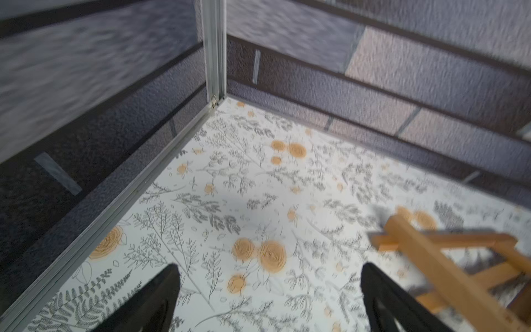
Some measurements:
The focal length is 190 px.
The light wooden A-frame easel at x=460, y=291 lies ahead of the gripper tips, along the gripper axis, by 7.0 centimeters.
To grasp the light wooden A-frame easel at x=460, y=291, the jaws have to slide right.
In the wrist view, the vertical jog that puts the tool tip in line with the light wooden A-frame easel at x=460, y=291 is 13.6 centimeters down.
